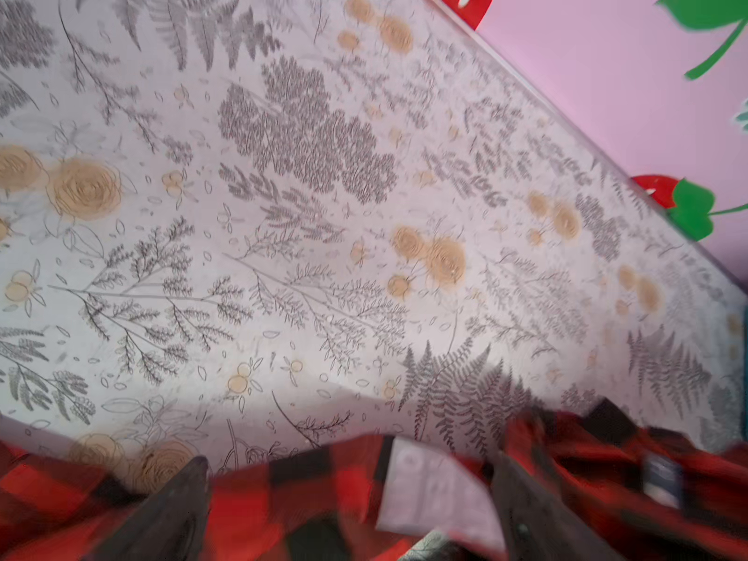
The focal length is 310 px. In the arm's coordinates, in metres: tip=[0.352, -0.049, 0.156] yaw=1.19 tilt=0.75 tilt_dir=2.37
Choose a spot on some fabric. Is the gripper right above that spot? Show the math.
Fabric: pixel (271, 234)
Going straight down, the gripper lands at: (285, 410)
Offset right in the image ≈ -0.017 m
Offset up in the image ≈ 0.121 m
Image right, in the arm's axes = (cos(yaw), sin(yaw)) = (cos(1.19), sin(1.19)) = (0.372, 0.928)
Image up, in the arm's axes = (-sin(yaw), cos(yaw)) = (-0.928, 0.372)
Move = offset right × image right + offset up × image up = -0.017 × (0.372, 0.928) + 0.121 × (-0.928, 0.372) = (-0.119, 0.029) m
Goal = tip + move = (0.352, -0.049) + (-0.119, 0.029) = (0.233, -0.020) m
Length of the move = √((-0.119)² + 0.029²) = 0.122 m
Lined up (within 0.02 m)? 0.122 ≥ 0.02, so no
